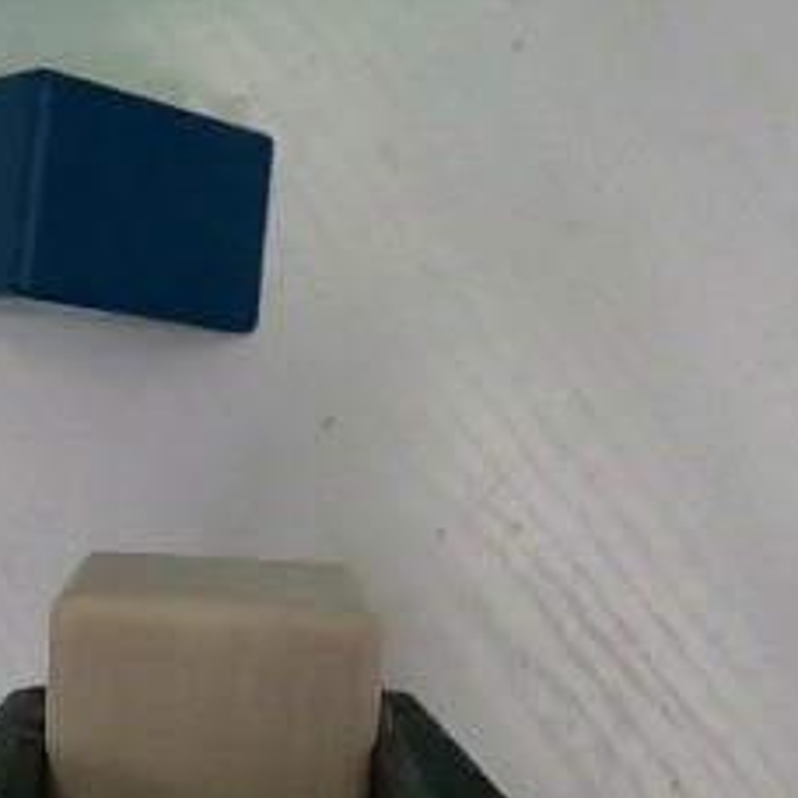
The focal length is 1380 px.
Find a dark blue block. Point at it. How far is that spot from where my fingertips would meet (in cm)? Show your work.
Where the fingertips would meet: at (218, 688), depth ≈ 14.9 cm
Dark blue block: at (78, 201), depth ≈ 18.6 cm
Forward = object depth − fingertip depth = 18.6 − 14.9 = 3.7 cm
Right of the fingertips ≈ -1.9 cm
Down from the fingertips ≈ -6.1 cm
Total distance = √(forward² + right² + down²) = √(3.7² + (-1.9)² + (-6.1)²) = 7.4 cm
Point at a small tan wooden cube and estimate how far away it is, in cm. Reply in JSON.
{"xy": [211, 680], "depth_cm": 12.1}
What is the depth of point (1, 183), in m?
0.185
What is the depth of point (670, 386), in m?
0.200
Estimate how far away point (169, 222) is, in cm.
19.5
